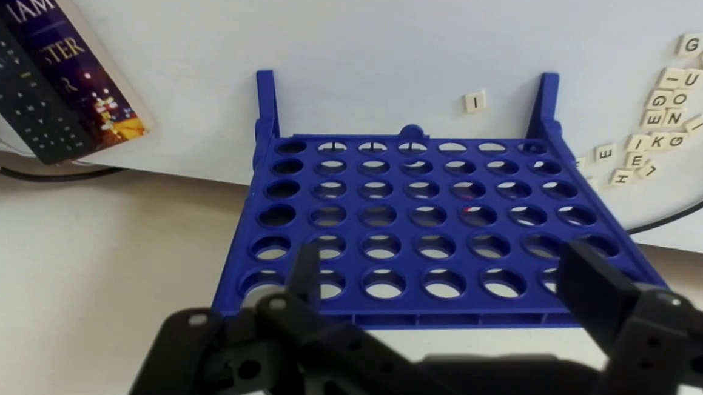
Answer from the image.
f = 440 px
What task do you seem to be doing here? I seem to be reaching toward a blue four-in-a-row game grid, perhaps to play with it or move it.
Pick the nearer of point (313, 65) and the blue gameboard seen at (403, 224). the blue gameboard seen at (403, 224)
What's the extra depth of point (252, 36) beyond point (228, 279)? 140 mm
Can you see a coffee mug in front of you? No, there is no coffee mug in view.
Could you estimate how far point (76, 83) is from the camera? 389 mm
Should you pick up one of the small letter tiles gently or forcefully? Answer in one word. Gently
